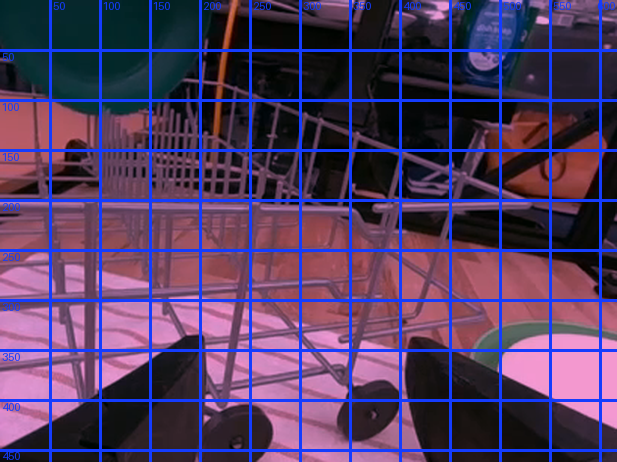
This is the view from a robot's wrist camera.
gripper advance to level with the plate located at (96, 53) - 334 mm.
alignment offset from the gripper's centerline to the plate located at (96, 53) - 137 mm to the left, 91 mm up.
